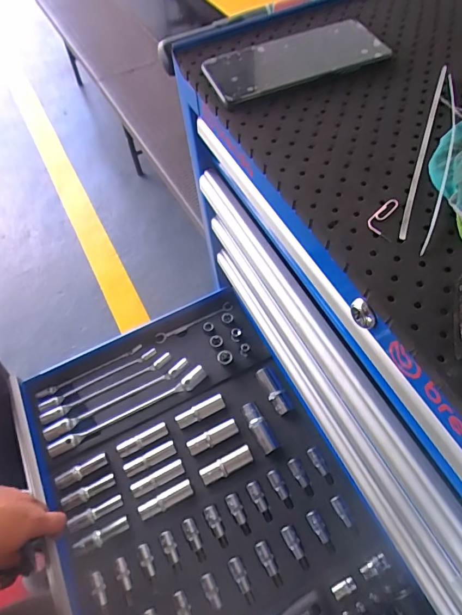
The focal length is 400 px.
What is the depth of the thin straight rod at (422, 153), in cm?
30.7
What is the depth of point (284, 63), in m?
0.364
